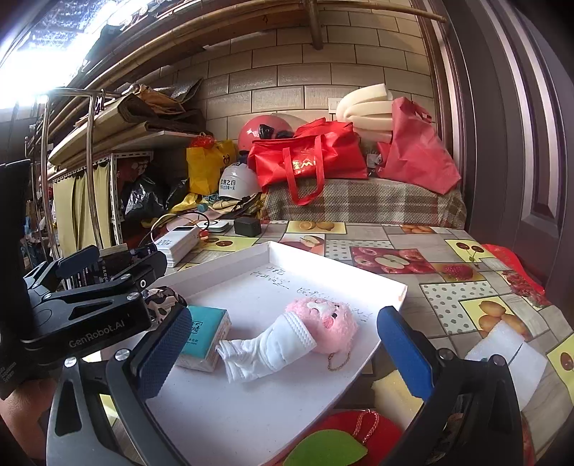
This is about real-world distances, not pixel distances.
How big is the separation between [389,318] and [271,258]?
0.310m

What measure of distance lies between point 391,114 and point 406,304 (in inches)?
27.08

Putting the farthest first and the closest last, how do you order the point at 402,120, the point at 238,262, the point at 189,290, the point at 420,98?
the point at 420,98
the point at 402,120
the point at 238,262
the point at 189,290

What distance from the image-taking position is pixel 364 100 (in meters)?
0.634

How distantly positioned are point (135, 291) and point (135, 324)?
2.4 cm

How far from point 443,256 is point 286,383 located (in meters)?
0.426

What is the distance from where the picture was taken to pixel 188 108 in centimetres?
97.8

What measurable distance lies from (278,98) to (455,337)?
1147 millimetres

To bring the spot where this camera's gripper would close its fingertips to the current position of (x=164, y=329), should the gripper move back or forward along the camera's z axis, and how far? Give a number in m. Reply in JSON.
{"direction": "back", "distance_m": 0.047}

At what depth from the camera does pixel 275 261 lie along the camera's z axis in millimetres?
390

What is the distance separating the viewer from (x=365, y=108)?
64.8 centimetres

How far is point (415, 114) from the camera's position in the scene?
23.05 inches

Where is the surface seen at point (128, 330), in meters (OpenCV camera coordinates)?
(-0.080, 0.044, 0.086)

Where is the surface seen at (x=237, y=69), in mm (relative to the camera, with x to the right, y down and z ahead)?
(-253, -946, 909)

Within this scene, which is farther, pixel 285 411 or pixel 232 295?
pixel 232 295

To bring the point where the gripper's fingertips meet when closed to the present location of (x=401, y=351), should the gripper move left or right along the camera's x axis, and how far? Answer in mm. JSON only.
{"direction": "right", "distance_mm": 49}

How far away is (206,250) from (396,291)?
1.255ft

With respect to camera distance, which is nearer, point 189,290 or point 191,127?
point 189,290

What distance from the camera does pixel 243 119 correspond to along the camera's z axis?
3.303 ft

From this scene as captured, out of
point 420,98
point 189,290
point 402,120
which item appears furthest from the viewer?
point 420,98

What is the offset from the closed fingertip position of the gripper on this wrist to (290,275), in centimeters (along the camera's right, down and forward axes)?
(0.8, 1.5, 22.3)

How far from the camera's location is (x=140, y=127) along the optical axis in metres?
0.603

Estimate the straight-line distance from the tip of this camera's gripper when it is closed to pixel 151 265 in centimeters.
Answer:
9.6

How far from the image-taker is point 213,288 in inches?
12.38

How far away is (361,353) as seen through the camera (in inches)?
7.58

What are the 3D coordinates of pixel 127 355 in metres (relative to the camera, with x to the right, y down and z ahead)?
(-0.060, 0.043, 0.061)

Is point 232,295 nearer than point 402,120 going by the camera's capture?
Yes
